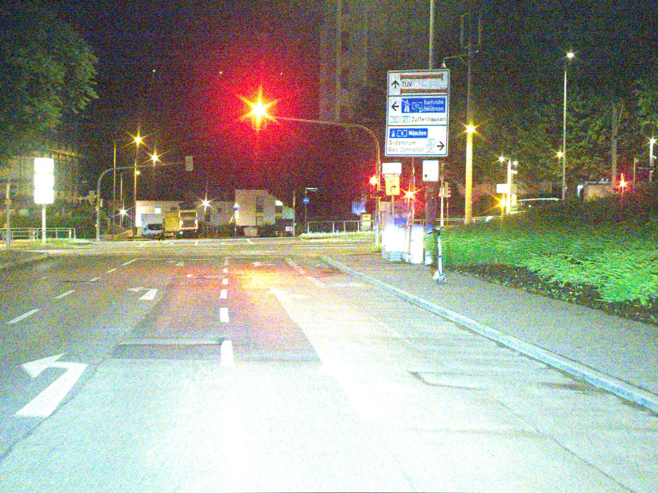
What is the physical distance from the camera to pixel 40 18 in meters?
39.0

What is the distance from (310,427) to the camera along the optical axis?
10.1m

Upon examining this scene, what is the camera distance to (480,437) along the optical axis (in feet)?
32.7

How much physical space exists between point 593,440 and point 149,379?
4.45m

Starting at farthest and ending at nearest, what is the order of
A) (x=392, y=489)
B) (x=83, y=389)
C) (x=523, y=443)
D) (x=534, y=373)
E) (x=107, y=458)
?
(x=534, y=373) → (x=83, y=389) → (x=523, y=443) → (x=107, y=458) → (x=392, y=489)

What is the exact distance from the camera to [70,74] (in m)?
39.0

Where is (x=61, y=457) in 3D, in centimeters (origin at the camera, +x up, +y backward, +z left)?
(-130, -875, 166)

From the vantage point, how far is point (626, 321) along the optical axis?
64.7 ft

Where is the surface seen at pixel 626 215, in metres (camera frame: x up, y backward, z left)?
(0.75, -33.71, -7.12)

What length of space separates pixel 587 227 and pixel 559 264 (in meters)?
2.89

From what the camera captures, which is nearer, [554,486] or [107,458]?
[554,486]

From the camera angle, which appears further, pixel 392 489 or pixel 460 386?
pixel 460 386

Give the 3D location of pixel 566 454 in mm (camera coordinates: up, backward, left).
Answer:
(-1377, -9385, -1580)

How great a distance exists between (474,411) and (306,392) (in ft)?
5.11

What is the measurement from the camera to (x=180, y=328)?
739 inches

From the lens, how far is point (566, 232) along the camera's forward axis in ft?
102

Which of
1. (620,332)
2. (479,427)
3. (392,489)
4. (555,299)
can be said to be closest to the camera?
(392,489)

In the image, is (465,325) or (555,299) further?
(555,299)

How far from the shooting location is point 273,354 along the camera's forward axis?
1549 centimetres

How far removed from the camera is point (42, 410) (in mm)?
10765

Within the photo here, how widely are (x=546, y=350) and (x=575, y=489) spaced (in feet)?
27.5

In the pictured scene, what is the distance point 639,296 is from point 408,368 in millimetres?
8809

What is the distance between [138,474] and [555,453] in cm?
289
